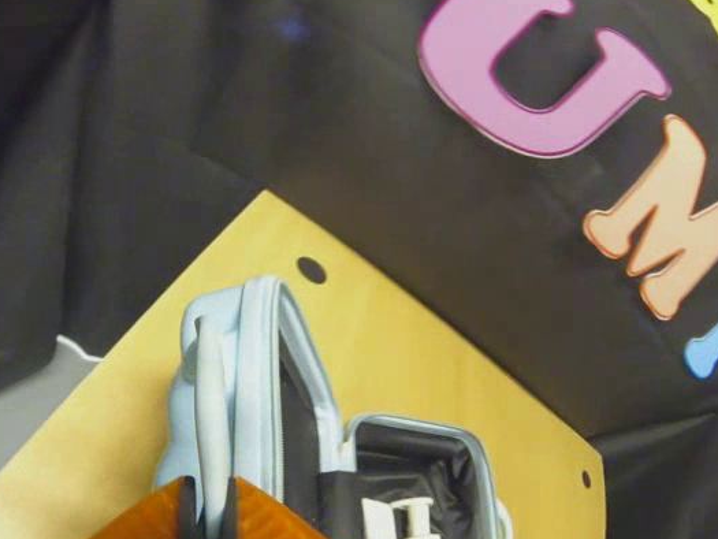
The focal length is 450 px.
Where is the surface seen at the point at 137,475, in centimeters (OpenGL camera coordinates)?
(-16.6, -18.6, -27.7)

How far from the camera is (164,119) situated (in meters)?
0.629

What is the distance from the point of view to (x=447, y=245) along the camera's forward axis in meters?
0.742

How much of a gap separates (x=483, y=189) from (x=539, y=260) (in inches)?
6.78

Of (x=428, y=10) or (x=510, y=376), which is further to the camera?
(x=510, y=376)

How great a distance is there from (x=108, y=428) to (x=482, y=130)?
2.055 feet

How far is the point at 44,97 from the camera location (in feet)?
1.508

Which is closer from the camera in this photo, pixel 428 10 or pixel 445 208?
pixel 428 10

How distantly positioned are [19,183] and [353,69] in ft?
1.792

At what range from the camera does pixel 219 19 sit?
536mm

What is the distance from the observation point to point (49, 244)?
648 mm

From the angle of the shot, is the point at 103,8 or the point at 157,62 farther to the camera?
the point at 157,62

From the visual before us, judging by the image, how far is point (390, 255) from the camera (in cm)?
78.1

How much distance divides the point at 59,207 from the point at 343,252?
1.690 ft

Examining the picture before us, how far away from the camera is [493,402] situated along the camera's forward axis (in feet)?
2.475

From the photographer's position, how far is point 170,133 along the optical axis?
2.137ft

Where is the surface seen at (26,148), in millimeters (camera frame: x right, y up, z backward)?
(-468, 224, -489)

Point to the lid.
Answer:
[244,380]
